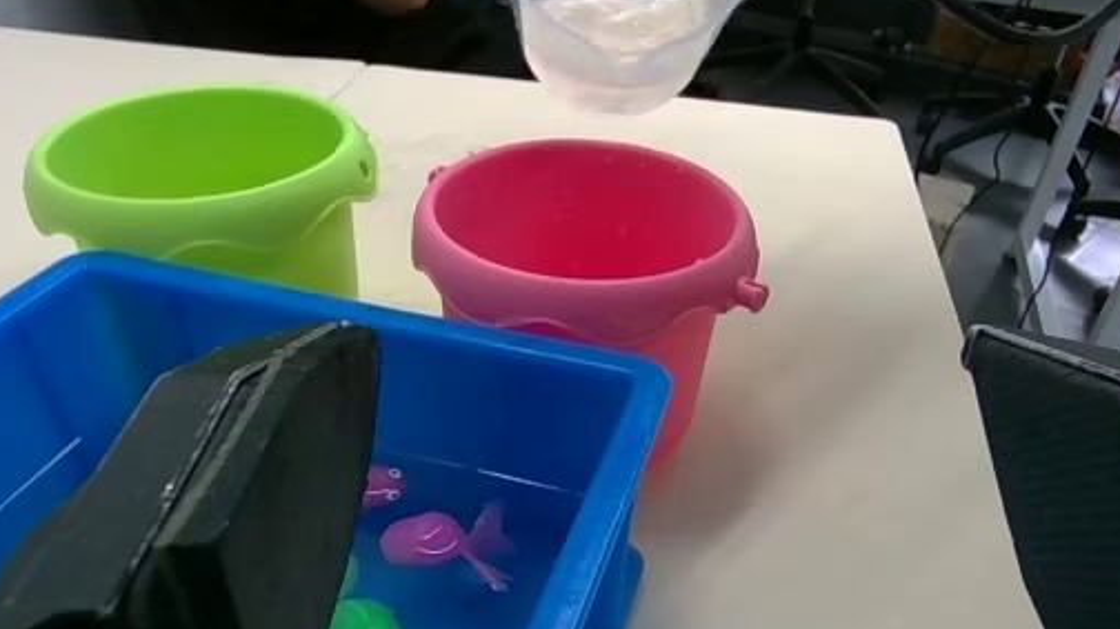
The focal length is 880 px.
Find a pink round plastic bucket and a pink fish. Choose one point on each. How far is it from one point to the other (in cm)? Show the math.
Pink round plastic bucket: pixel (616, 245), depth ≈ 32.4 cm
Pink fish: pixel (430, 538), depth ≈ 24.8 cm
Offset across the image ≈ 10.9 cm
Depth offset = 32.4 - 24.8 = 7.6 cm
Distance = sqrt(offset across the image^2 + depth offset^2) = sqrt(10.9^2 + 7.6^2) = 13.3 cm
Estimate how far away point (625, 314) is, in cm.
24.4
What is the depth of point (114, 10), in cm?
84.1
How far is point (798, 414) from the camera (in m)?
0.34
